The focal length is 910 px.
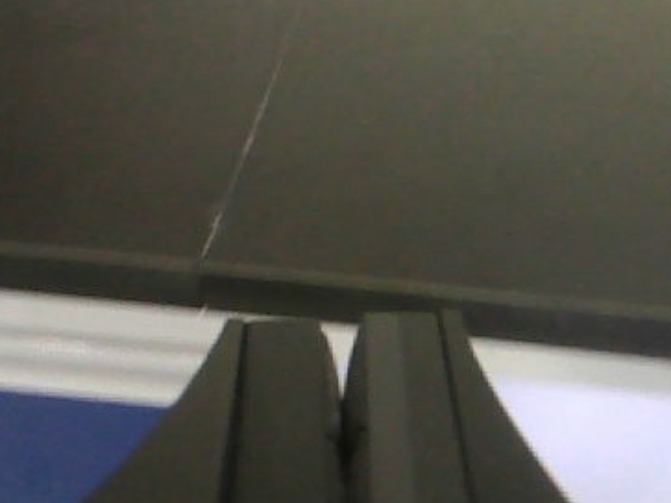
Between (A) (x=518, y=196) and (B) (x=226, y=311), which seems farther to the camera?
(A) (x=518, y=196)

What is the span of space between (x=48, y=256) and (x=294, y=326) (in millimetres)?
292

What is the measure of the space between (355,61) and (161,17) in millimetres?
135

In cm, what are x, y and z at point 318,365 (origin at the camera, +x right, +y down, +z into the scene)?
(-0.2, 1.3, 10.6)

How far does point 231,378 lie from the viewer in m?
0.102

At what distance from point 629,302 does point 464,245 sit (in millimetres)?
70

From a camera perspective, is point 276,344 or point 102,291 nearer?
point 276,344

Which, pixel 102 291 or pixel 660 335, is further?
pixel 102 291

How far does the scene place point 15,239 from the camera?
0.391 meters

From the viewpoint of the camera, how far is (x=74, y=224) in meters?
0.398

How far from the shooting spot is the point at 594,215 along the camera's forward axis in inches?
16.16

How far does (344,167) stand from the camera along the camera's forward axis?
0.436 meters

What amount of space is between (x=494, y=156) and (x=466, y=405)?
1.185 feet

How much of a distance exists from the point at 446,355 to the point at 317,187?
1.045 feet

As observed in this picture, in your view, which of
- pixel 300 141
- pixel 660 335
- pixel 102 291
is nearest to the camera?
pixel 660 335

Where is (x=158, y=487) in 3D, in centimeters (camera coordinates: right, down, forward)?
(-1.6, 2.1, 8.3)

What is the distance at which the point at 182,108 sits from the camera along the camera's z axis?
477mm

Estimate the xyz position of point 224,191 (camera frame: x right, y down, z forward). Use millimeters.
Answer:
(-51, -28, 419)

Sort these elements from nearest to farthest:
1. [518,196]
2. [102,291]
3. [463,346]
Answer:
[463,346], [102,291], [518,196]

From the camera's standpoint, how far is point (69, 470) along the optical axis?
0.499m

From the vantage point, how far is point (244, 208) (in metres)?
0.409

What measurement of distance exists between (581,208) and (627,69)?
151 mm

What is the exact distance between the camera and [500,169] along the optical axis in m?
0.438
